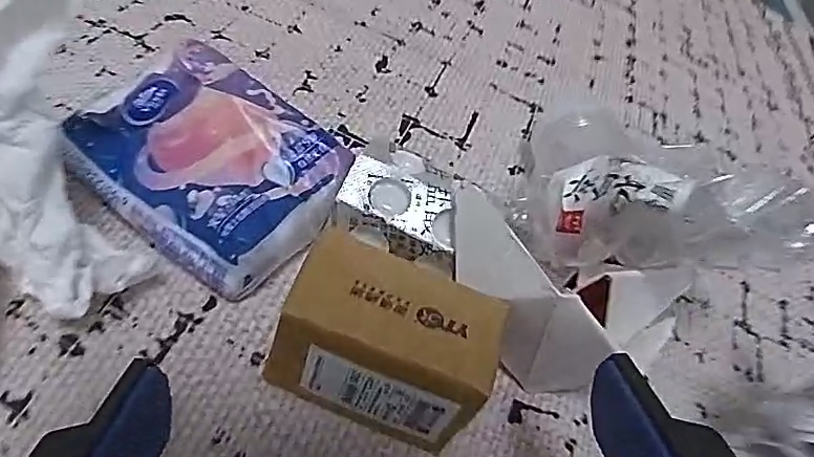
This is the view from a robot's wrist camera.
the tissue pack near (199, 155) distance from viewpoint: 6 in.
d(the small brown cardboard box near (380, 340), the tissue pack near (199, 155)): 3 in.
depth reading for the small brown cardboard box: 5 in.
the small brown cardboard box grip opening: 2 in.
